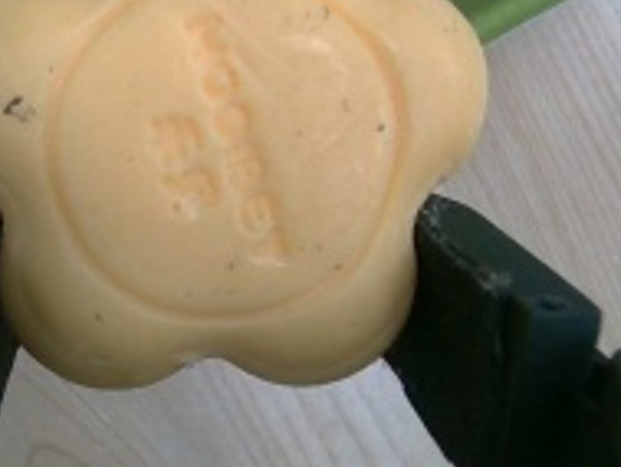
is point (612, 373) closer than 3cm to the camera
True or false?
false
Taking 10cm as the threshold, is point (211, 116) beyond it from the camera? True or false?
false
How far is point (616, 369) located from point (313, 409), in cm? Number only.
13.1
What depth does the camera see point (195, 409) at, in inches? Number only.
7.4
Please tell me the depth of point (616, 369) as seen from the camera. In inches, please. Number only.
2.9
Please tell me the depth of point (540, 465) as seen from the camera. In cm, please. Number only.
7.7
